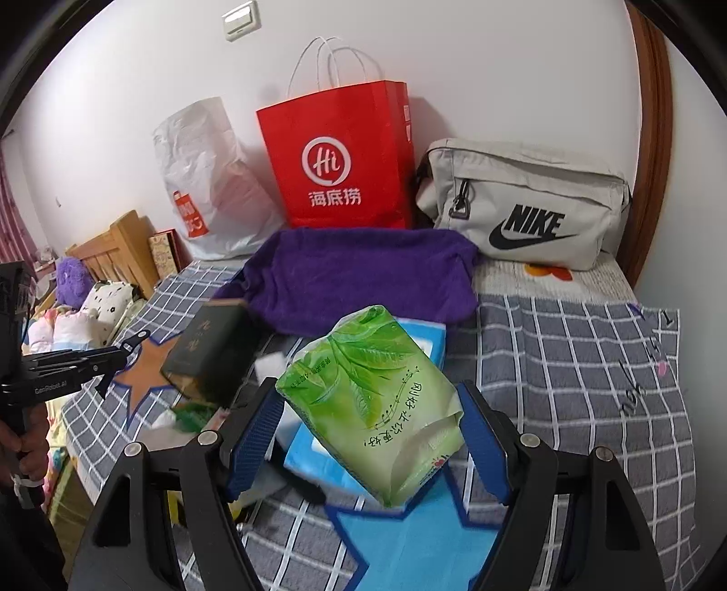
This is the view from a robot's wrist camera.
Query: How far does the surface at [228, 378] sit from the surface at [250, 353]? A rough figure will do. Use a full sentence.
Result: A straight line from the surface at [250, 353] to the surface at [228, 378] would be 2 in long.
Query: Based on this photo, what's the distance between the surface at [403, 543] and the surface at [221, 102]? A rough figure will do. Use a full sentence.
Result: The 3D distance between the surface at [403, 543] and the surface at [221, 102] comes to 26 in.
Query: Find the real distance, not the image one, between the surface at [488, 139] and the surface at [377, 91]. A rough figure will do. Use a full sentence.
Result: The surface at [488, 139] and the surface at [377, 91] sit about 9 in from each other.
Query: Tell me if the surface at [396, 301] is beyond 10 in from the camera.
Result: Yep.
